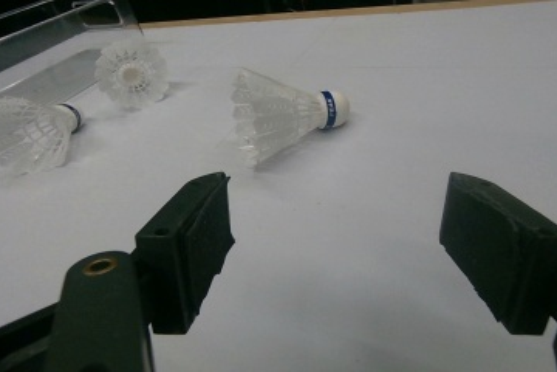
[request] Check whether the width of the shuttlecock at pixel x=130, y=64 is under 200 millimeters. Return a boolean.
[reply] true
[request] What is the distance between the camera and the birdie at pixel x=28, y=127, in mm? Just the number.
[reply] 285
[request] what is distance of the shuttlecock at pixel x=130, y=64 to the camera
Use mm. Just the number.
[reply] 316
